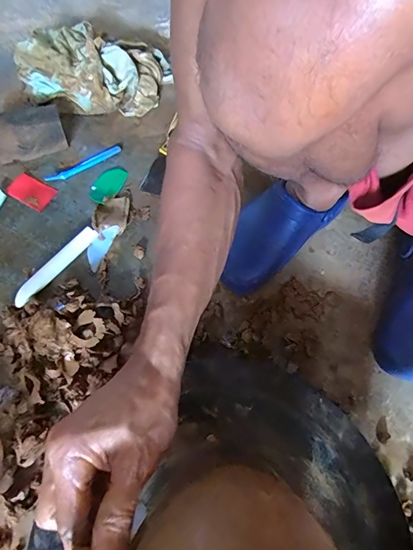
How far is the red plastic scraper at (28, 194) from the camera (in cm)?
58.3
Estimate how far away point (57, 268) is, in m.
0.512
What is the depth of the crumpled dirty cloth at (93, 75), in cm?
65.2
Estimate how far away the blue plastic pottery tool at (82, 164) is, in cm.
60.7
